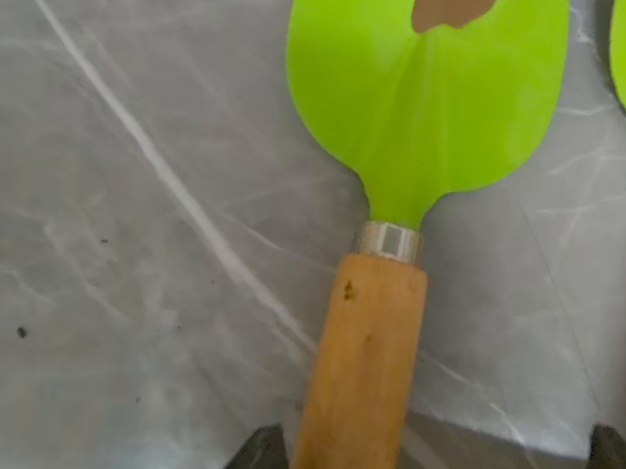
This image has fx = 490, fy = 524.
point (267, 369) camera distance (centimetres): 13.5
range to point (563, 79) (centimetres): 12.6
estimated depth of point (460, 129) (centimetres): 12.3
